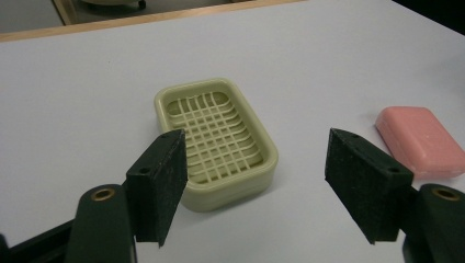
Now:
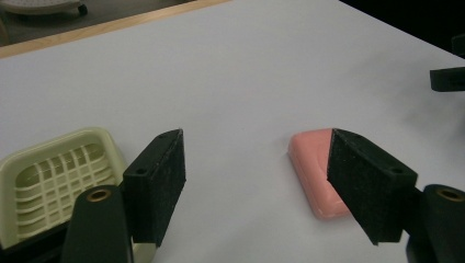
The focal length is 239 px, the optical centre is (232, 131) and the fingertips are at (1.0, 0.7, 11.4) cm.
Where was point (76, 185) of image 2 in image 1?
[209, 120]
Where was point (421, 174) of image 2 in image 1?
out of view
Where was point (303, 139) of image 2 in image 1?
[394, 112]
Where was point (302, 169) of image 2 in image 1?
[393, 135]
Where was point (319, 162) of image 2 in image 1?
[411, 130]
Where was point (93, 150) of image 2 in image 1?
[218, 97]
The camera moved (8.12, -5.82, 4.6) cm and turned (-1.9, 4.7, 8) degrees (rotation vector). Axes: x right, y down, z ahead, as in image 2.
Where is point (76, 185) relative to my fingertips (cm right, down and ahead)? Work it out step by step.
Match in image 1: (209, 120)
Lens distortion: small
With the camera's turn undone = (209, 120) rotated by (1.9, -4.7, -8) degrees = (187, 117)
Disparity in x = 187 - 76 = 111 px
Pixels from centre = 187 - 232 = -45 px
Depth = (focal length × move right - pixels from centre × move ahead) / disparity = (239 × 8.12 - (-45) × 4.6) / 111 = (1940.68 - (-207)) / 111 = 2147.68 / 111 = 19.3 cm
Right of the camera = (x - centre x) × depth / focal length = (76 - 232) × 19.3 / 239 = -12.6 cm
Down from the camera = (y - centre y) × depth / focal length = (185 - 131) × 19.3 / 239 = 4.4 cm
From the fingertips = (right, down, depth) - fingertips = (-12.6, 4.4, 19.3) - (1.0, 0.7, 11.4) = (-13.6, 3.7, 7.9) cm
Between the fingers? no
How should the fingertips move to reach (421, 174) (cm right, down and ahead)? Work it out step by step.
Match in image 1: out of view, so can't triangulate
Estimated depth ≈ 23.0 cm
Right of the camera ≈ 18.4 cm
Down from the camera ≈ 4.2 cm
From the fingertips = (right, down, depth) - fingertips = (18.4, 4.2, 23.0) - (1.0, 0.7, 11.4) = (17.4, 3.5, 11.6) cm
Between the fingers? no
